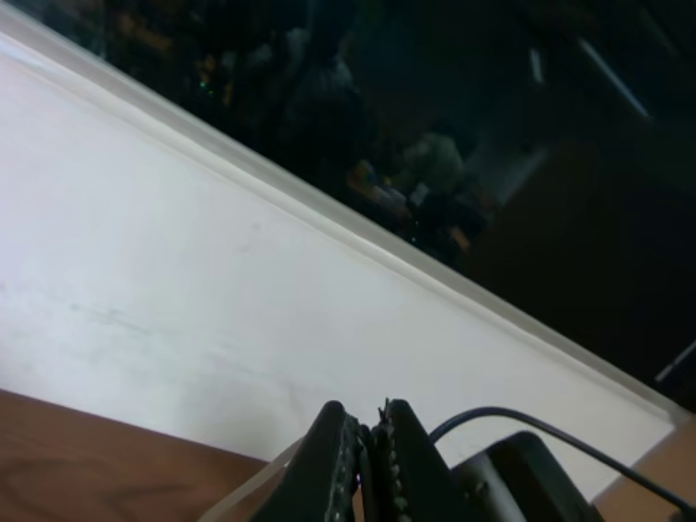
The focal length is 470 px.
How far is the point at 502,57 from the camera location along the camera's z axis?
58.9 centimetres

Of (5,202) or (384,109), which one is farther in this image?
(384,109)

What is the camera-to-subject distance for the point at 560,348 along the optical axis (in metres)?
0.719

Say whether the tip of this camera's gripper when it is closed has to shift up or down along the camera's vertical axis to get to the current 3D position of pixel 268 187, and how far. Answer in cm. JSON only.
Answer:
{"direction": "up", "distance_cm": 11.1}

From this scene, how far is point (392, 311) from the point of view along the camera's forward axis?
61.0cm

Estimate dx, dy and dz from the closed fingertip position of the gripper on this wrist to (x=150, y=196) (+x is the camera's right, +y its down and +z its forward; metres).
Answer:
(-0.201, -0.099, 0.385)

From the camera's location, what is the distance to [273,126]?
0.586 metres

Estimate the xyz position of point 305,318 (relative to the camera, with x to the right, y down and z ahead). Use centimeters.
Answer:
(-5.2, 7.1, 58.8)

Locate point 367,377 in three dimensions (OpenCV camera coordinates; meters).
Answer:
(0.028, 0.163, 0.658)

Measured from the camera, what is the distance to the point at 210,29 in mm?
535

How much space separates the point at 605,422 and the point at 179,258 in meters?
0.773

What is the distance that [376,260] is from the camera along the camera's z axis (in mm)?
572

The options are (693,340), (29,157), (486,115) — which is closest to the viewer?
(29,157)

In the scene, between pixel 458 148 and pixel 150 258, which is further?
pixel 458 148

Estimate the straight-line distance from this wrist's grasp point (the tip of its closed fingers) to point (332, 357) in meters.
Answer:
0.540

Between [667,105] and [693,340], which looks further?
[693,340]

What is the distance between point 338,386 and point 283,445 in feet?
0.428

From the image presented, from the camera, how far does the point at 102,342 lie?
547 millimetres

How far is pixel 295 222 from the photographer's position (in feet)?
1.721

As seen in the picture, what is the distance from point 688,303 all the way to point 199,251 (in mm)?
829

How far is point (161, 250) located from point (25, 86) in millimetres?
186

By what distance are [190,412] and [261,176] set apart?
1.091 ft

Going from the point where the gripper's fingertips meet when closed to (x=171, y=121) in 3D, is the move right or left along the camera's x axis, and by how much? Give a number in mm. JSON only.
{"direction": "left", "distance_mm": 172}

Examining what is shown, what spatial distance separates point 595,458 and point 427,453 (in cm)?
97.6

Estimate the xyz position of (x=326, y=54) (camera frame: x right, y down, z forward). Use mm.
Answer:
(-25, -247, 562)

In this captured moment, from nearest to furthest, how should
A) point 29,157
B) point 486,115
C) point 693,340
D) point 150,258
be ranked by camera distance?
point 29,157
point 150,258
point 486,115
point 693,340

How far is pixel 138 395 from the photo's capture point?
0.593 meters
